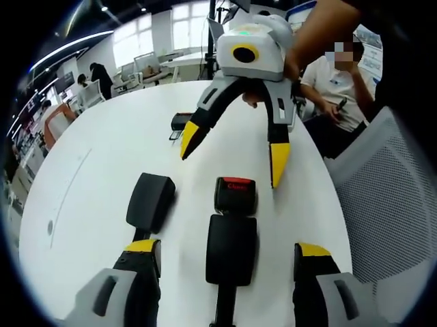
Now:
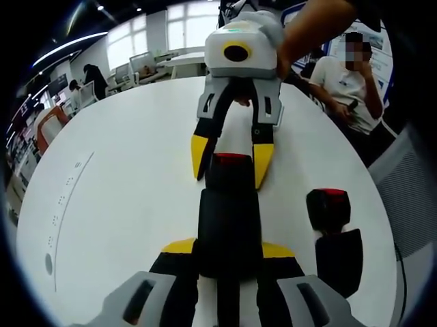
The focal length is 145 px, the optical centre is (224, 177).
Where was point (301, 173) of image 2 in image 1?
[226, 162]
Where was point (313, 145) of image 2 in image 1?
[255, 139]
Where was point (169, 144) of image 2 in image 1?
[139, 142]
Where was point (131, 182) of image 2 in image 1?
[111, 167]
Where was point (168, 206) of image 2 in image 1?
[126, 181]
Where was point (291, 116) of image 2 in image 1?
[247, 114]
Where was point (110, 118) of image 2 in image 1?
[107, 120]
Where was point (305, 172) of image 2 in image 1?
[231, 162]
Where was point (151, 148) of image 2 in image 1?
[128, 145]
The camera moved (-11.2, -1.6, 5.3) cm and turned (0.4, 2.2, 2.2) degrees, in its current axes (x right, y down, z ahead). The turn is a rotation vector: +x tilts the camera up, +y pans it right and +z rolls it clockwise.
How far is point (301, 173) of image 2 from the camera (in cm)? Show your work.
Same point in image 1: (226, 162)
Lens distortion: too large to triangulate
Estimated depth: about 17.9 cm
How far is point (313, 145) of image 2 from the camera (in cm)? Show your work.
Same point in image 1: (255, 139)
Lens distortion: too large to triangulate
Estimated depth: about 22.1 cm
